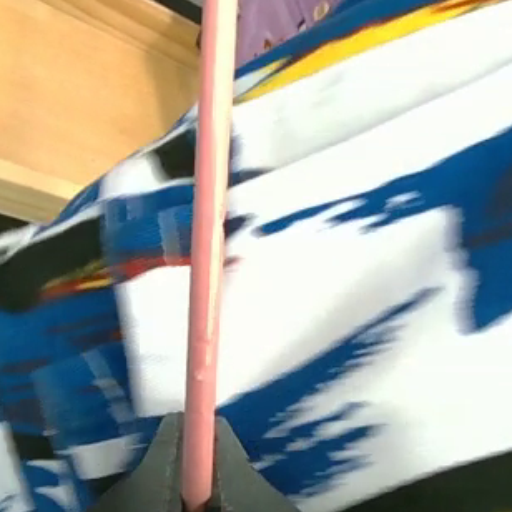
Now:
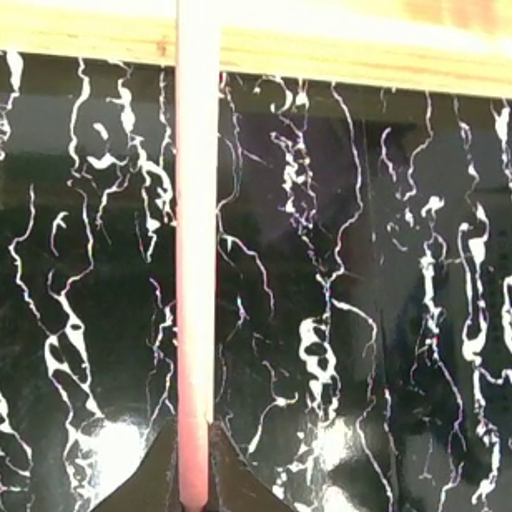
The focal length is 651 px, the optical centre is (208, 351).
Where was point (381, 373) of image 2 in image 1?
hidden
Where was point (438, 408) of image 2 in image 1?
out of view
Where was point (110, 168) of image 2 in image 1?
out of view
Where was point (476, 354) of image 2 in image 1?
hidden
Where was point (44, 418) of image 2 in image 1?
out of view
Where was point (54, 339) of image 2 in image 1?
out of view
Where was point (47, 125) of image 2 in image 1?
out of view
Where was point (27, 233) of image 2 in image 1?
out of view
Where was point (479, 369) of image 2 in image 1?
hidden
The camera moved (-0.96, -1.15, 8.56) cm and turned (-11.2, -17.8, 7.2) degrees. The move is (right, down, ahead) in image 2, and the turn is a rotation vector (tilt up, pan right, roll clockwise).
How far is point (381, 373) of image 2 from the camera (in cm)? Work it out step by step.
Same point in image 1: hidden, so can't triangulate
Estimated depth ≈ 44.8 cm
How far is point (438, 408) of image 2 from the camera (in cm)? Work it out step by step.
Same point in image 1: out of view, so can't triangulate
Estimated depth ≈ 45.9 cm
